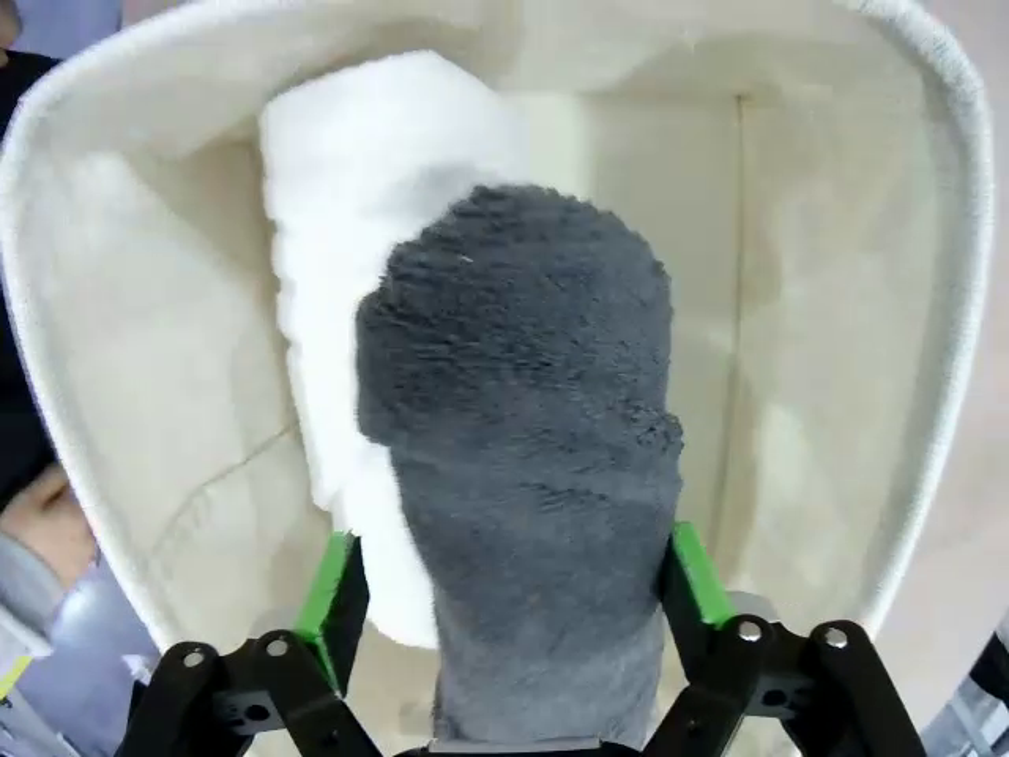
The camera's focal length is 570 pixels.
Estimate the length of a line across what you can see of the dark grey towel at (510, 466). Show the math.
Physical span ≈ 5.8 cm
Endpoints: (394, 466), (677, 466)
Apparent span = 677 - 394 = 283 px
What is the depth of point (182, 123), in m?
0.128
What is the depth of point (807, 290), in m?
0.176
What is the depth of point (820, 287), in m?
0.167
